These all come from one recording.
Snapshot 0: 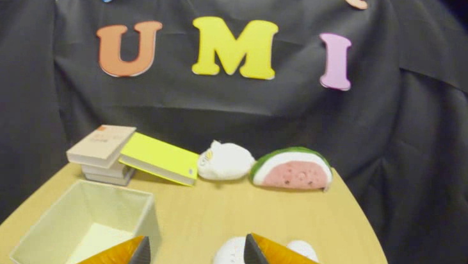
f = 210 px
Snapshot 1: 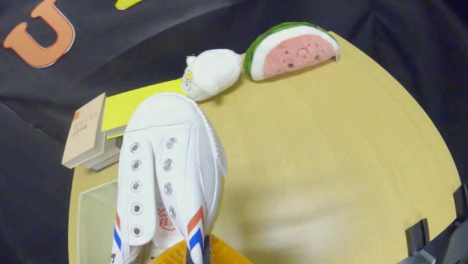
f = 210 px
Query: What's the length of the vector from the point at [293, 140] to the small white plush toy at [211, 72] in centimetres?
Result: 28.8 centimetres
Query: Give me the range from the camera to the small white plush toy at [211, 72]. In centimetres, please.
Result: 53.6 centimetres
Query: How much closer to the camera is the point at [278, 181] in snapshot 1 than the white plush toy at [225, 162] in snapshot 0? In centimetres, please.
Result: 25.0 centimetres
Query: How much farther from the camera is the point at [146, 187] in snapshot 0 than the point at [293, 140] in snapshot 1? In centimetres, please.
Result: 14.0 centimetres
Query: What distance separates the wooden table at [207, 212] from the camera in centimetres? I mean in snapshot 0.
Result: 52.9 centimetres
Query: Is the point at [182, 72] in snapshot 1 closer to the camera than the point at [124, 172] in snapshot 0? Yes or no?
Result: No
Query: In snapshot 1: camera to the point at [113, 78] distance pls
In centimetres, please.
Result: 71.6 centimetres
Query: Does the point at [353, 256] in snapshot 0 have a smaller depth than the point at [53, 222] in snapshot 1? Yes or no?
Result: Yes
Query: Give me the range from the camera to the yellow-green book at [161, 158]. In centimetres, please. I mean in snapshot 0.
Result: 63.6 centimetres
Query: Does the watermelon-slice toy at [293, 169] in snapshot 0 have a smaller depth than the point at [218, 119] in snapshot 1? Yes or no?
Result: No
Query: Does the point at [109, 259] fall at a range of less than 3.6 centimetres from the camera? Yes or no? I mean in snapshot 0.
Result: No
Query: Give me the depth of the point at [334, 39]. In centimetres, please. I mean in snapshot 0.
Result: 80.0 centimetres
